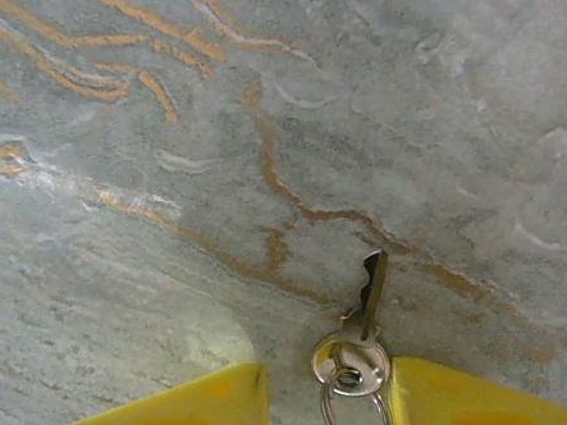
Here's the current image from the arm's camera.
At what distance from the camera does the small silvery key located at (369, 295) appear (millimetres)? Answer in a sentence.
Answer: From the look of it, the small silvery key located at (369, 295) is 86 mm from the camera.
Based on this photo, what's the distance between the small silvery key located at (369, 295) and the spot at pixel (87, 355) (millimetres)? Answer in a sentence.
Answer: Measured point to point, the small silvery key located at (369, 295) and the spot at pixel (87, 355) are 54 mm apart.
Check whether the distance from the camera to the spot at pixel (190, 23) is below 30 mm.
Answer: no
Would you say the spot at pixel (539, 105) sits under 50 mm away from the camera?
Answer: no
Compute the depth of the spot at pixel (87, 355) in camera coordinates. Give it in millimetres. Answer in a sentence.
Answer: From where the picture was taken, the spot at pixel (87, 355) is about 98 mm away.
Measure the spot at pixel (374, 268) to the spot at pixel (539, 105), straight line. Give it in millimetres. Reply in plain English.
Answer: Straight-line distance, the spot at pixel (374, 268) to the spot at pixel (539, 105): 36 mm.
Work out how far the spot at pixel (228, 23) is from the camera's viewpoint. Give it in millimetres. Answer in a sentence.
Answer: The spot at pixel (228, 23) lies at roughly 70 mm from the camera.
